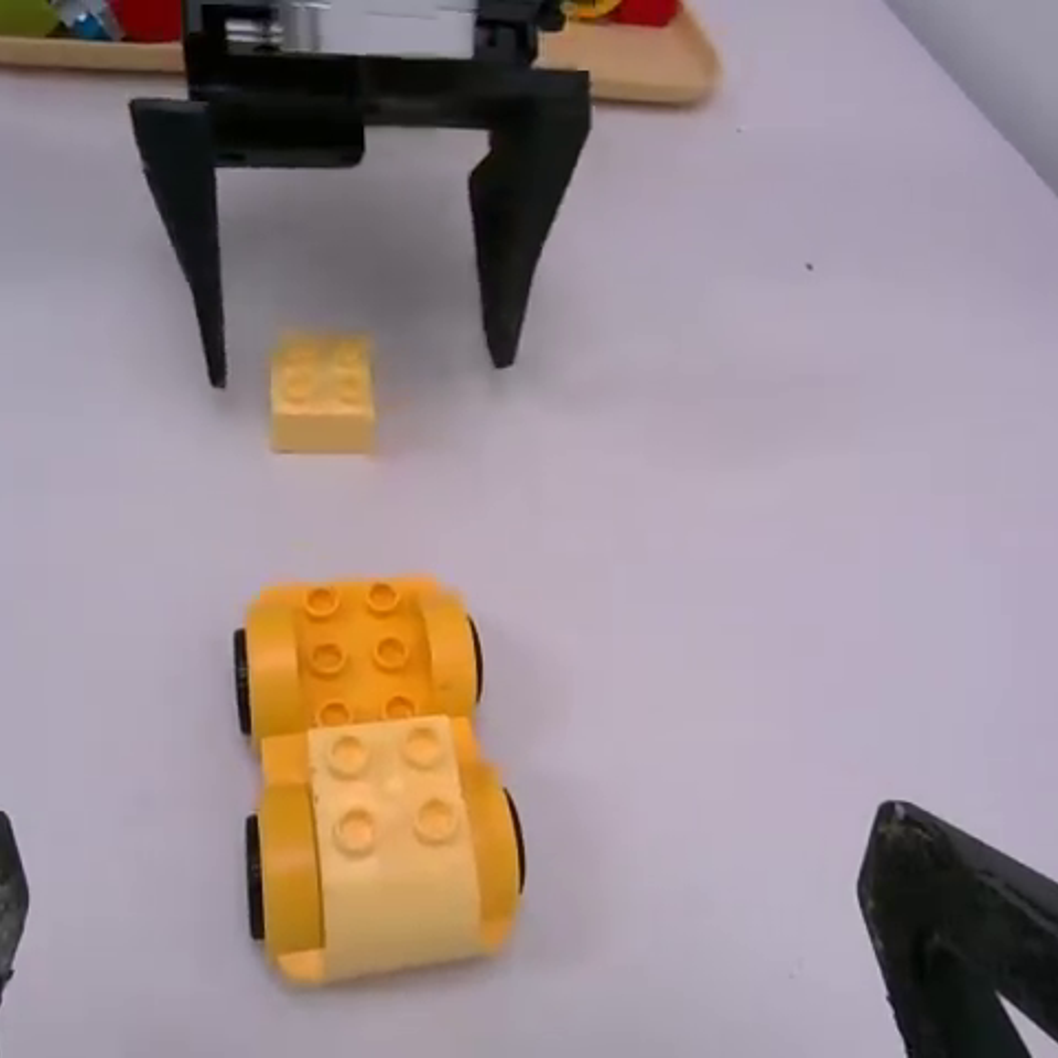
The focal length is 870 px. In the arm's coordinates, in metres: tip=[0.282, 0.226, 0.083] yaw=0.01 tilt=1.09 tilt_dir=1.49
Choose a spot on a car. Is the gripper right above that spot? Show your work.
Car: at (371, 653)
Spot straight below the gripper: (357, 1012)
Gap right in the image ≈ -0.002 m
Gap up in the image ≈ 0.077 m
Image right, in the arm's axes = (cos(yaw), sin(yaw)) = (cos(0.01), sin(0.01)) = (1.000, 0.010)
Image up, in the arm's axes = (-sin(yaw), cos(yaw)) = (-0.010, 1.000)
Move = gap right × image right + gap up × image up = -0.002 × (1.000, 0.010) + 0.077 × (-0.010, 1.000) = (-0.003, 0.077) m
Target = tip + move = (0.282, 0.226) + (-0.003, 0.077) = (0.279, 0.303) m
Length of the move = √((-0.003)² + 0.077²) = 0.077 m
Lined up (within 0.02 m)? 0.077 ≥ 0.02, so no
